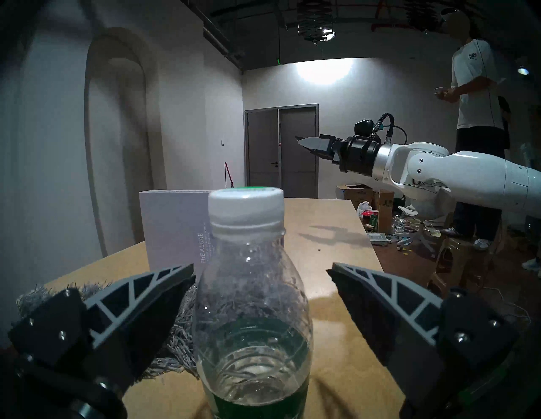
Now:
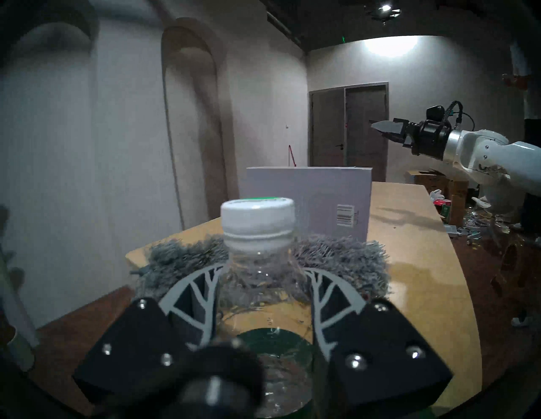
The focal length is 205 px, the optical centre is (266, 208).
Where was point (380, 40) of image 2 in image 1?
[312, 63]
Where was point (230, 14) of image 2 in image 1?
[165, 26]
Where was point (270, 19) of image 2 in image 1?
[206, 35]
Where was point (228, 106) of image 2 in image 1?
[157, 119]
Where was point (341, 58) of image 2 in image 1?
[275, 79]
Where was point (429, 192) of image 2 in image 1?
[357, 205]
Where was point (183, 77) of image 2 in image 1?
[109, 87]
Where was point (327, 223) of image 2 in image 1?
hidden
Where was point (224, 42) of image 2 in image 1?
[156, 54]
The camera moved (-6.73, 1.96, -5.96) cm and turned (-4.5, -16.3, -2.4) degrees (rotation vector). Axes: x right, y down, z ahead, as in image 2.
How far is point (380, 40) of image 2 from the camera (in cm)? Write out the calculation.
In image 1: (312, 63)
Lens distortion: too large to triangulate
Depth by eye ≈ 313.9 cm
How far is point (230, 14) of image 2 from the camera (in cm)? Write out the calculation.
In image 1: (165, 26)
Lens distortion: too large to triangulate
Depth by eye ≈ 188.5 cm
